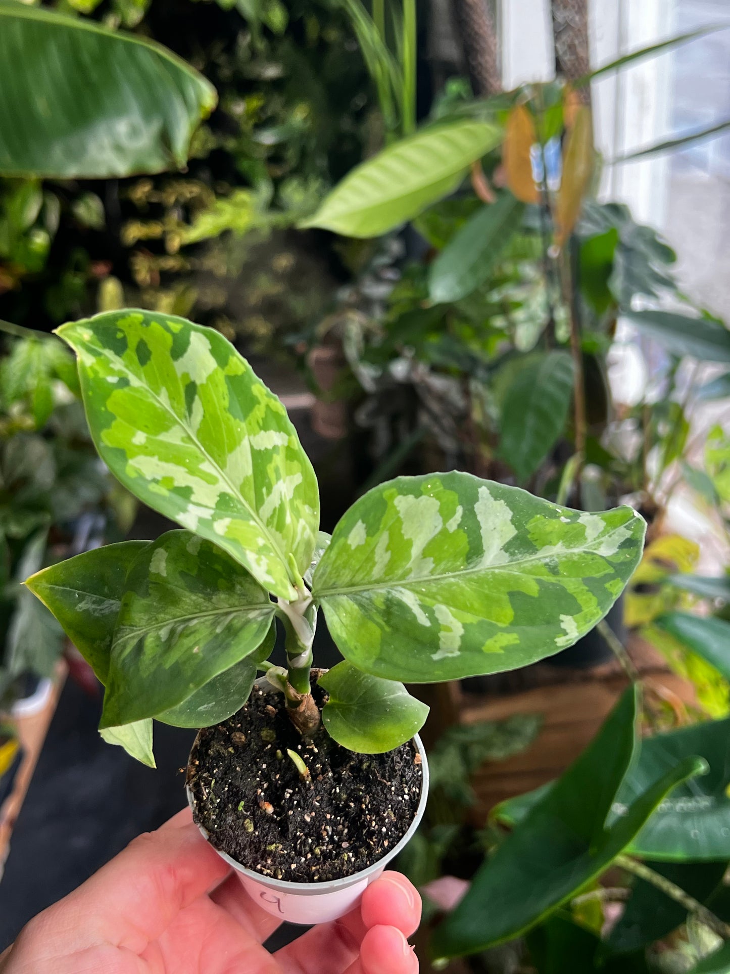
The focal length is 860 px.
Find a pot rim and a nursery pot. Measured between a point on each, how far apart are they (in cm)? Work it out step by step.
Pot rim: at (345, 879), depth ~ 22.0 cm
Nursery pot: at (318, 892), depth ~ 22.5 cm
Gap across the image ~ 0.9 cm
Depth gap = 22.5 - 22.0 = 0.5 cm
Straight-line distance = sqrt(gap across the image**2 + depth gap**2) = sqrt(0.9**2 + 0.5**2) = 1.0 cm
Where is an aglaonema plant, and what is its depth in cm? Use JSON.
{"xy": [284, 569], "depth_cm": 19.4}
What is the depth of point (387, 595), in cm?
19.6
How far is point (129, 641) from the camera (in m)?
0.19
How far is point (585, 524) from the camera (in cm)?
19.2
